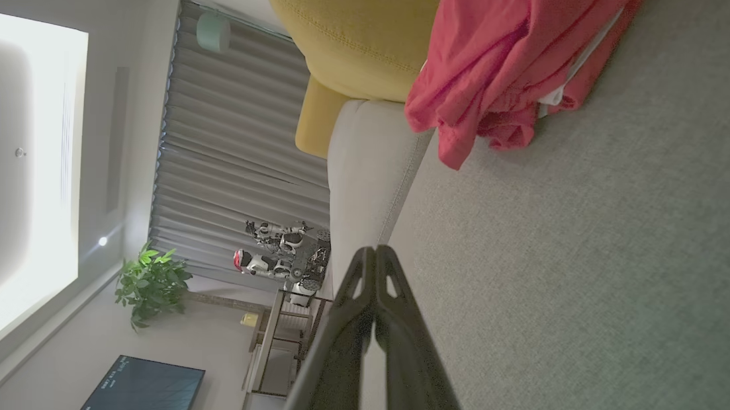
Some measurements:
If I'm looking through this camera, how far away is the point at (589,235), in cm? 15.7
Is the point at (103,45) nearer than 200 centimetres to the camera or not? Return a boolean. False
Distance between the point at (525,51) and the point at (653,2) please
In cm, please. 6.8
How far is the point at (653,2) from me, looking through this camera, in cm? 16.0
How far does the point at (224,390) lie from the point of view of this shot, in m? 2.746
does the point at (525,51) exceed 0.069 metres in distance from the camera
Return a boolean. True
